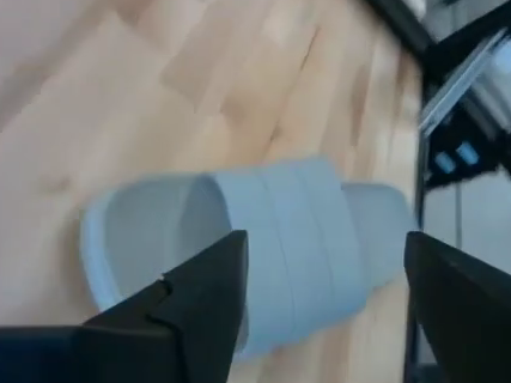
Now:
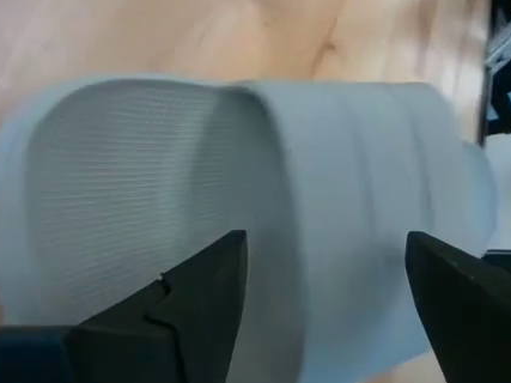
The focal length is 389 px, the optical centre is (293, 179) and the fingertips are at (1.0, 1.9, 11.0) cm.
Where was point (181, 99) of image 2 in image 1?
[174, 186]
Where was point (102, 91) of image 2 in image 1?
[134, 186]
